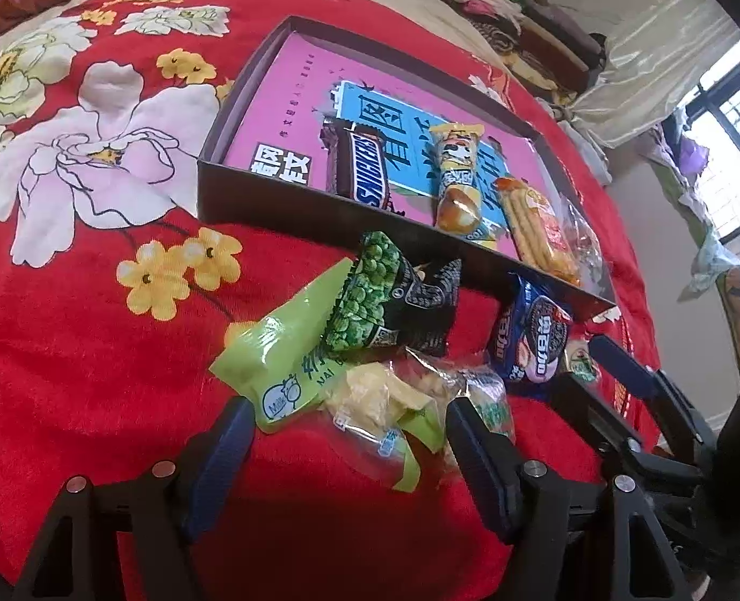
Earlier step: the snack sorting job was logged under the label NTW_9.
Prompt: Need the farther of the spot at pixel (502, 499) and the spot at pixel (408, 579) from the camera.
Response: The spot at pixel (408, 579)

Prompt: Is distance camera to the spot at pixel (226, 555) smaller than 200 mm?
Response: Yes

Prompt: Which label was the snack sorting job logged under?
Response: The job was logged under the label NTW_9.

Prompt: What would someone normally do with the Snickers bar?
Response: Eat it as a snack.

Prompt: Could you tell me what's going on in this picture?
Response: A black gripper is held over several packaged snacks on a red floral cloth, with more snacks sitting in an open box nearby.

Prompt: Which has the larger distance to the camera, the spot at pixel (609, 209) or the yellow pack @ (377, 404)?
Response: The spot at pixel (609, 209)

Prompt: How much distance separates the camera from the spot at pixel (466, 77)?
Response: 392 mm

